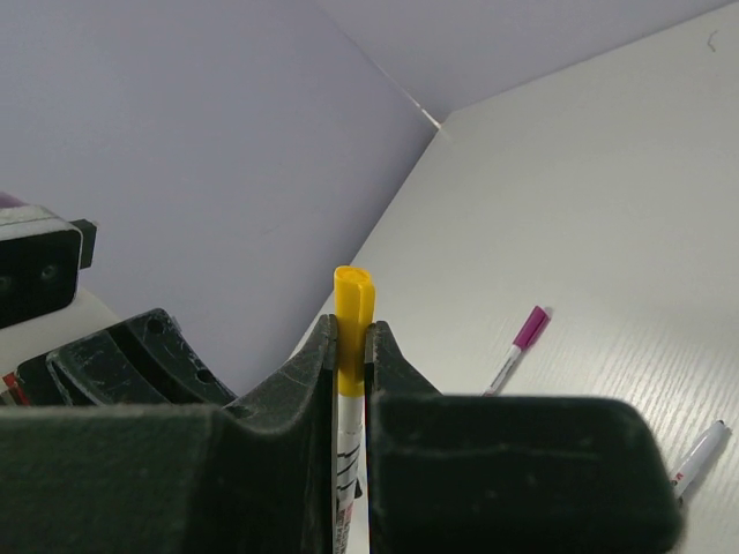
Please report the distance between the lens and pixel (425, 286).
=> 583mm
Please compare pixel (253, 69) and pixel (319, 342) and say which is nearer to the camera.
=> pixel (319, 342)
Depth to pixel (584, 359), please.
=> 350mm
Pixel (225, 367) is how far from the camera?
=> 765mm
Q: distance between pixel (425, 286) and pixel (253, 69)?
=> 483mm
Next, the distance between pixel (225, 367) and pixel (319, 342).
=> 706mm
